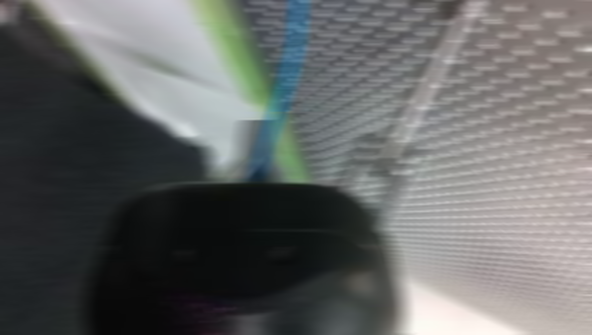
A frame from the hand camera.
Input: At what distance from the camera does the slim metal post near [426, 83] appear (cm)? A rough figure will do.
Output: about 24 centimeters
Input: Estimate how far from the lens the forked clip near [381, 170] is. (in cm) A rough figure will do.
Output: about 21 centimeters
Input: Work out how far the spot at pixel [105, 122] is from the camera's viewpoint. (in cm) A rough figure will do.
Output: about 83 centimeters
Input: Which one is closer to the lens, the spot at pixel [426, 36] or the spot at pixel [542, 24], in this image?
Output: the spot at pixel [542, 24]
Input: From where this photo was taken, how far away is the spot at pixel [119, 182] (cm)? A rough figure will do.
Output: about 82 centimeters
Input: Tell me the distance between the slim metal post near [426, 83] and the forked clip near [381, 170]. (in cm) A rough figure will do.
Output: about 6 centimeters
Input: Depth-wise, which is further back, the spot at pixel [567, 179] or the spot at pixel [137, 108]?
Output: the spot at pixel [137, 108]
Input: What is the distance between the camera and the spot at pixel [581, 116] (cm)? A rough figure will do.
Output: about 27 centimeters
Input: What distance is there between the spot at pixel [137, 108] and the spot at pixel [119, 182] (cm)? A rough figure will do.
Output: about 15 centimeters
